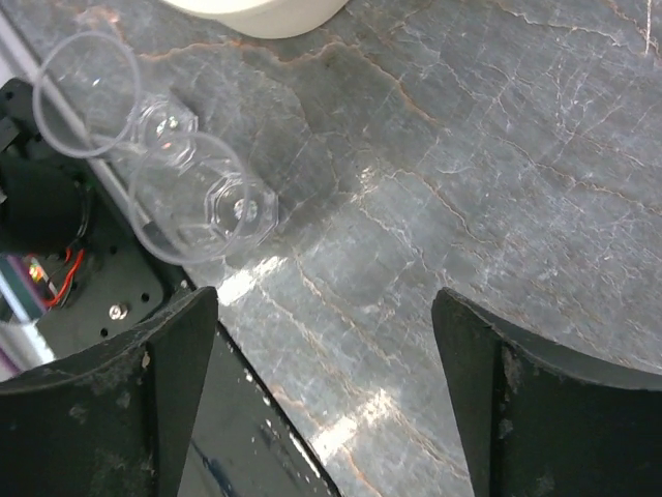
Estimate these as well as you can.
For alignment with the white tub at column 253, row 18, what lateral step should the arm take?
Left by 3.2 cm.

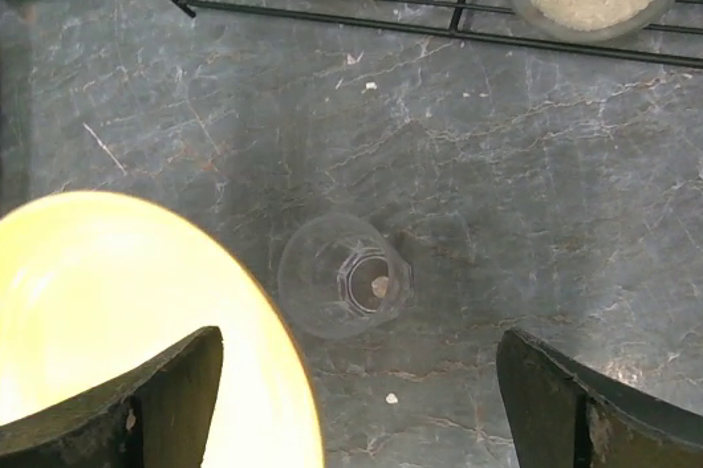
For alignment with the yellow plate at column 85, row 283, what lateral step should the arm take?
Left by 12.2 cm.

